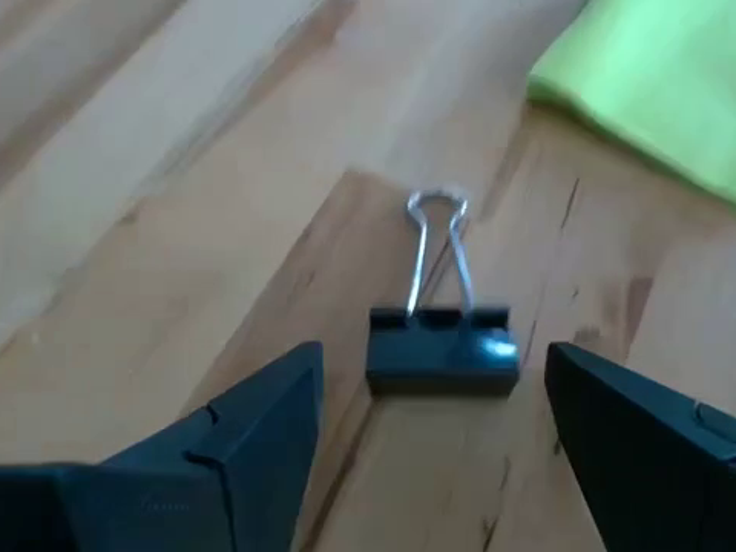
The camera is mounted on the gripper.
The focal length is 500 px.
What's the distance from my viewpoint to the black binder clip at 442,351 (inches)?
4.3
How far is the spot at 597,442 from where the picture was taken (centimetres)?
8.3
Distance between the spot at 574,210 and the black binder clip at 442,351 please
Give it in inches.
2.1
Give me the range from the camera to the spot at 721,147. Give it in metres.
0.129
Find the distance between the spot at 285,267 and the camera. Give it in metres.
0.130
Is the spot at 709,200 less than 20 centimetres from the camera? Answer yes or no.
Yes
